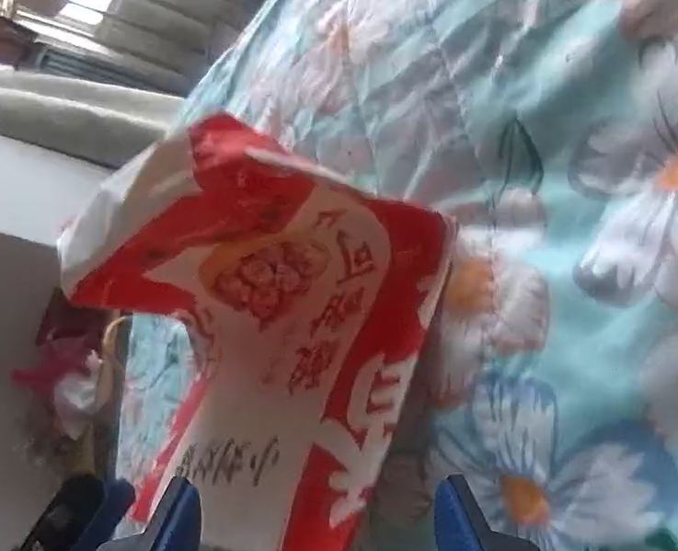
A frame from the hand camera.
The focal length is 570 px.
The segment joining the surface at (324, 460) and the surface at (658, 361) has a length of 105 millimetres.
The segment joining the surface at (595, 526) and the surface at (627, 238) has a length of 65 millimetres.
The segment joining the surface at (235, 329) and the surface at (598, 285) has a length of 126 millimetres.
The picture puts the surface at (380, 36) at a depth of 223 millimetres.
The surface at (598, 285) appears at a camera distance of 124 millimetres.
